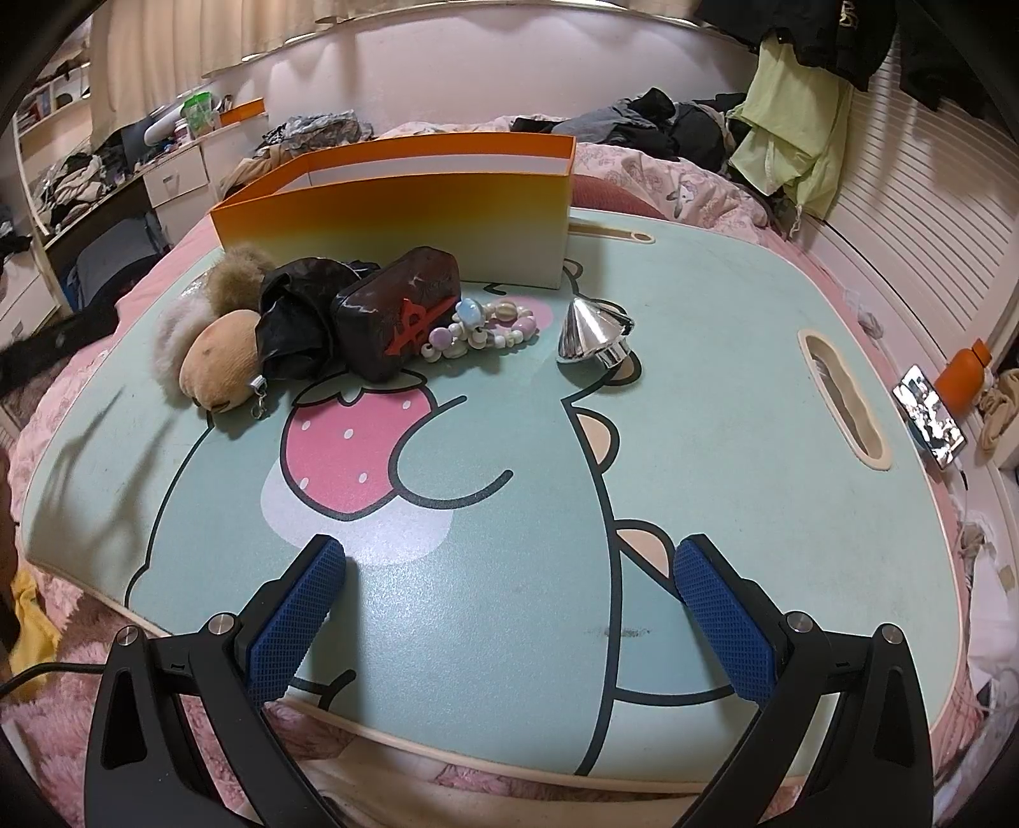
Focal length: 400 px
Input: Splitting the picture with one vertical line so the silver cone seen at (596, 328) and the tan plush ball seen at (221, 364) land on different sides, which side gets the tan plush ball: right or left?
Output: left
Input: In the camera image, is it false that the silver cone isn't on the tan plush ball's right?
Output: yes
